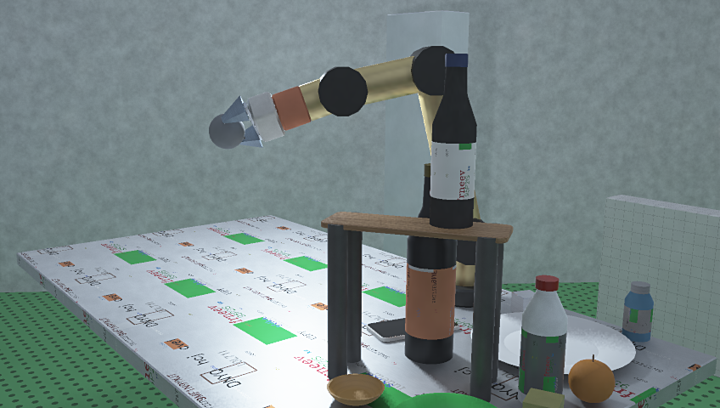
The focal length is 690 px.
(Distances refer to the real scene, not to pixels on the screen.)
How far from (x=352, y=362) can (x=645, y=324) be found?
49.1cm

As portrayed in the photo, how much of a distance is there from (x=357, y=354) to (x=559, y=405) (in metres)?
0.327

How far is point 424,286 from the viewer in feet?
3.373

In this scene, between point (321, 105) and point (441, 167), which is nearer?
point (441, 167)

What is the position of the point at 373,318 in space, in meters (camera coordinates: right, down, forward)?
(0.024, 0.205, 1.239)

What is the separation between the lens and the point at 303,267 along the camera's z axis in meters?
1.549

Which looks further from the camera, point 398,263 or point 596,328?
point 398,263

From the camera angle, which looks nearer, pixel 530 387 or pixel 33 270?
pixel 530 387

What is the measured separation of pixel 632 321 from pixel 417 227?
1.493 feet

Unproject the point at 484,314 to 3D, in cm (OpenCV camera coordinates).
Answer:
(16.3, 14.4, 90.3)

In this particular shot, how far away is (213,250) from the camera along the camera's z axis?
1.685 m

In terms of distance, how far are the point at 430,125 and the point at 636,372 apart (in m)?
0.537

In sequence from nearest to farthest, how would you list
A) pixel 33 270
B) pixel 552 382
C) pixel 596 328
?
pixel 552 382 < pixel 596 328 < pixel 33 270

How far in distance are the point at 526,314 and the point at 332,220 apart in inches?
11.56

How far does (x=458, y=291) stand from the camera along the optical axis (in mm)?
1292

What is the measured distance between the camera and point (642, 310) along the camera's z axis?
3.709 ft

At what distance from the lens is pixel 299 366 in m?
1.038

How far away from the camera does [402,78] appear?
1.226 m

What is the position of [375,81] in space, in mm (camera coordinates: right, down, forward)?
(28, -218, 1225)

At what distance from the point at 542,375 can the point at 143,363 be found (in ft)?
1.941

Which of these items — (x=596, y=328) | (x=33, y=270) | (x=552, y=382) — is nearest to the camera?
(x=552, y=382)

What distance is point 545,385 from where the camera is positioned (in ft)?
2.975

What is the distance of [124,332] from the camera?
1.163 m
